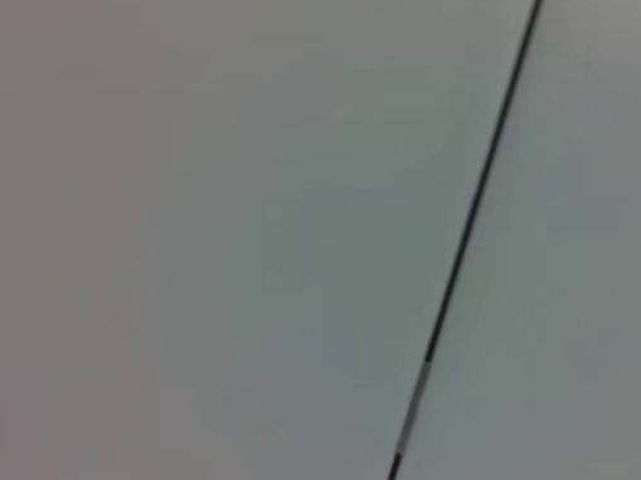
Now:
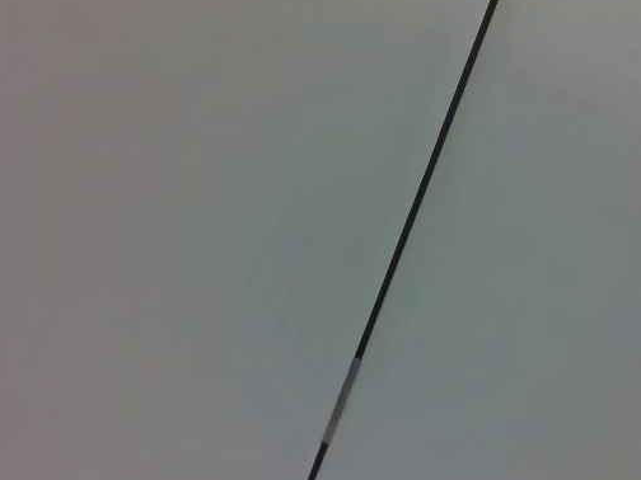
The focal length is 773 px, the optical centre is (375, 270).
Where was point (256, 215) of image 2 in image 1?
[325, 219]
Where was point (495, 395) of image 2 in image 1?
[592, 400]
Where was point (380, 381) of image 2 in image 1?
[466, 390]
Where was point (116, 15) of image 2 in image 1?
[170, 17]
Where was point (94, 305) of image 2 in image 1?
[164, 322]
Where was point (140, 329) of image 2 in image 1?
[212, 345]
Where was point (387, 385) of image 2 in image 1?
[473, 393]
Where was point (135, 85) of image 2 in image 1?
[194, 90]
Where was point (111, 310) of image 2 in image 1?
[181, 326]
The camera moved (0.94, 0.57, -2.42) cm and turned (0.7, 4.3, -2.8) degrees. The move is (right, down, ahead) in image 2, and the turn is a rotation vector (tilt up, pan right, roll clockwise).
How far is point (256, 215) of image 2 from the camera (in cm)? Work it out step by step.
Same point in image 1: (325, 219)
Lens distortion: small
With the camera's turn undone = (325, 219) rotated by (-0.7, -4.3, 2.8) degrees = (269, 224)
Shift in x = 269 - 256 = 13 px
Pixels from centre = 269 - 375 = -106 px
Depth = (focal length * move right - pixels from centre * move ahead) / shift = (773 * 0.94 - (-106) * (-2.42)) / 13 = (726.62 - 256.52) / 13 = 470.1 / 13 = 36.2 cm
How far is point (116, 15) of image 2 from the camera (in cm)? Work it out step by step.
Same point in image 1: (170, 17)
Lens distortion: small
With the camera's turn undone = (170, 17) rotated by (-0.7, -4.3, 2.8) degrees = (120, 11)
Shift in x = 120 - 116 = 4 px, too small to triangulate
Estimated depth ≈ 35.7 cm
